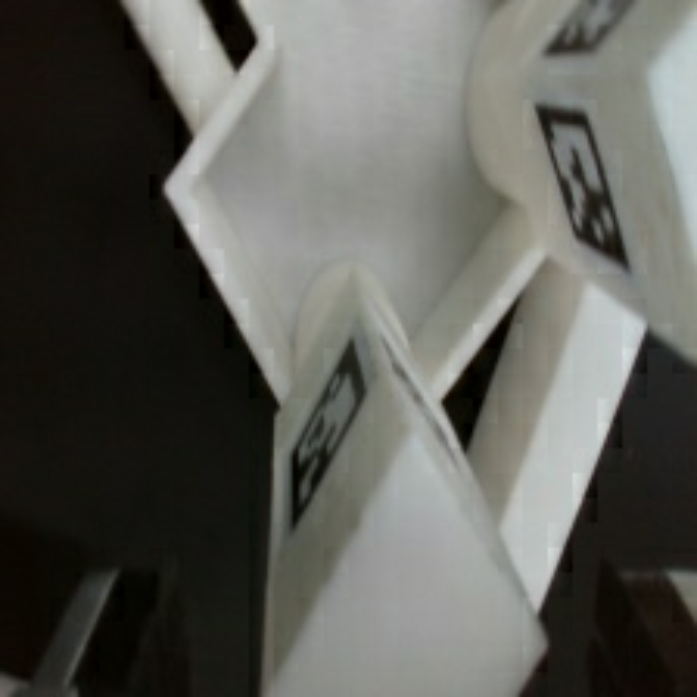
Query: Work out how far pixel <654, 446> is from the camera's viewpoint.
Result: 18.3 cm
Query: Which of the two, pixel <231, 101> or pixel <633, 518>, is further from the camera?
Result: pixel <633, 518>
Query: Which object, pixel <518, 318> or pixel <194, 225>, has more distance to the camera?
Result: pixel <518, 318>
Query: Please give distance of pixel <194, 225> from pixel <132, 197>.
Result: 3.7 cm
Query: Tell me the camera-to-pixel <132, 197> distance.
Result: 14.8 cm
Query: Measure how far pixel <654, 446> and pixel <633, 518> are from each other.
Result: 1.7 cm
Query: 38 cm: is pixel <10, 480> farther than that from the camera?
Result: no
